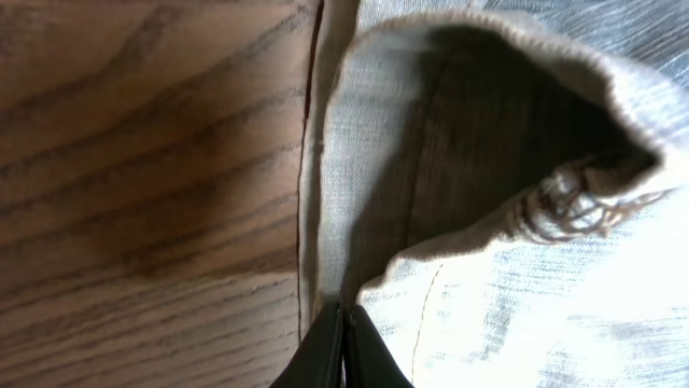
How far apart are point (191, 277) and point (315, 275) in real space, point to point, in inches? That's roughly 1.4 in.
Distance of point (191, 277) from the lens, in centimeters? Estimated at 10.0 cm.
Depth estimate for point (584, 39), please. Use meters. Close to 0.111 m.
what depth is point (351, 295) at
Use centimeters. I'd estimate 11.8 cm.
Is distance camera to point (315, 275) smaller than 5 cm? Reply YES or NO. NO
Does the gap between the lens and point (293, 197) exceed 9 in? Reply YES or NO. NO
